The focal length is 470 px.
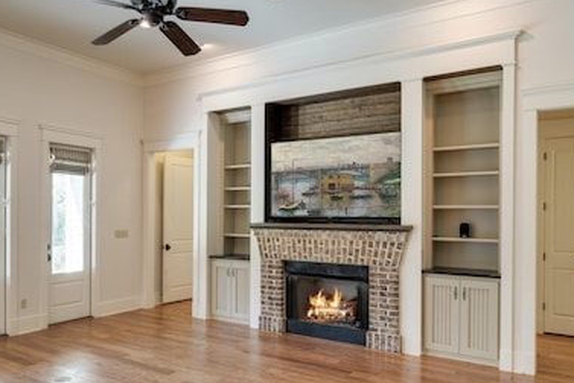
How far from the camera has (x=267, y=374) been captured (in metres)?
4.22

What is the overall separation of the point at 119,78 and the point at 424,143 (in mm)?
4340

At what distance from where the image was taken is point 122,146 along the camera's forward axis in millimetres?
6787

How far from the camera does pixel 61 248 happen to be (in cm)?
592

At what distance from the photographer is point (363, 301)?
18.2ft

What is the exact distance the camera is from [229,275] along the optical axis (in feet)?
20.9

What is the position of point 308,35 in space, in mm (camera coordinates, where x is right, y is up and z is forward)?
(220, 1835, 5748)

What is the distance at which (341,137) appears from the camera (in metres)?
5.63

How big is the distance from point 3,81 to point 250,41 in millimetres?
2987

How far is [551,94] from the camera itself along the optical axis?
4.61 meters

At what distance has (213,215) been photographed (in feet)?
21.5

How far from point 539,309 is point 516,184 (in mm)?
2429

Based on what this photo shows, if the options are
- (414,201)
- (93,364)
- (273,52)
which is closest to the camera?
(93,364)

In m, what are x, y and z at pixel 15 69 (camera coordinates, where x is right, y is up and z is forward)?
(-3.28, 1.48, 5.42)

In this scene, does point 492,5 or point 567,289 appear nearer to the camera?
point 492,5

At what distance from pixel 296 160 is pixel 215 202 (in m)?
1.41

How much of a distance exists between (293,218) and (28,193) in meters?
3.29

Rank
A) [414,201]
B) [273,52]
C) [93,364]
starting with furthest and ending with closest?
1. [273,52]
2. [414,201]
3. [93,364]

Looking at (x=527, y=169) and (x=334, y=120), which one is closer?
(x=527, y=169)

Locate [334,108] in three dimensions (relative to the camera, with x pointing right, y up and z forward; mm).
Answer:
(549, 1013, 5994)

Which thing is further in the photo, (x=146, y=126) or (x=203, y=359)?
(x=146, y=126)

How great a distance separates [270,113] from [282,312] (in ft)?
8.24

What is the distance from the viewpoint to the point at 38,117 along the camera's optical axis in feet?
18.5
